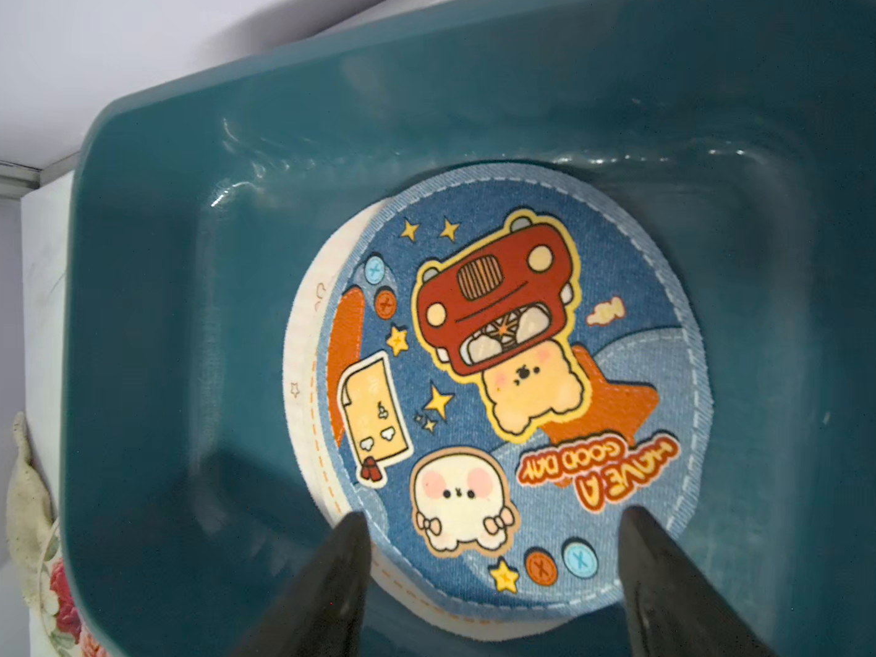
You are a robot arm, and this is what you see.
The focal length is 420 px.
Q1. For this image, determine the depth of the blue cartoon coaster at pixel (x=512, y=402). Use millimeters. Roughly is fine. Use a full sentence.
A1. As far as I can tell, the blue cartoon coaster is 167 millimetres from the camera.

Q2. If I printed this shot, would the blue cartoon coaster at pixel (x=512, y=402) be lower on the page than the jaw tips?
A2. No.

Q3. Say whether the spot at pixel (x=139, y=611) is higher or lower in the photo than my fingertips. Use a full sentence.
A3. The spot at pixel (x=139, y=611) is lower in the photo.

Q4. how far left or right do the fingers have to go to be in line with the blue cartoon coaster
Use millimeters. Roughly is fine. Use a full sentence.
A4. Seen from the wrist camera, the blue cartoon coaster is offset from the fingertips by 8 millimetres right.

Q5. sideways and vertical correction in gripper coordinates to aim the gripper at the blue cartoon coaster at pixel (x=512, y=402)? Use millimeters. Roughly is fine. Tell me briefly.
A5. You'd move 8 millimetres right and 22 millimetres down.

